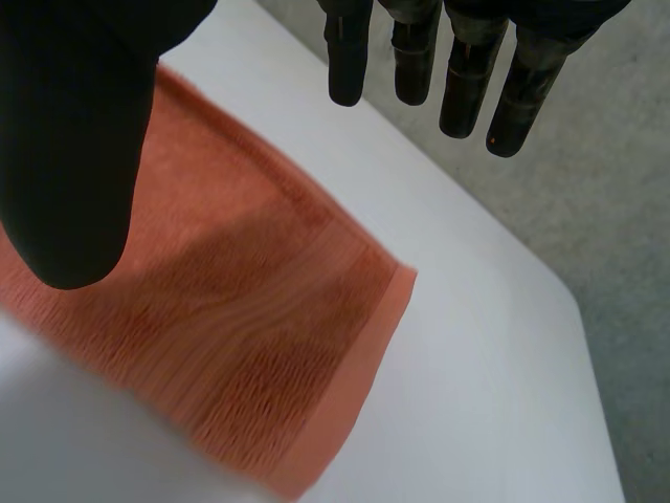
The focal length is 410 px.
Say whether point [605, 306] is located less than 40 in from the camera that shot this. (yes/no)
yes
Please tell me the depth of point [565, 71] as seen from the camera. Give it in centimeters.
51.4 cm
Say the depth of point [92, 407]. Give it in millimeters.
141 mm
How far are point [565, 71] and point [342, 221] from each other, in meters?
0.412 m
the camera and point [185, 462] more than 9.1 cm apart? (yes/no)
yes
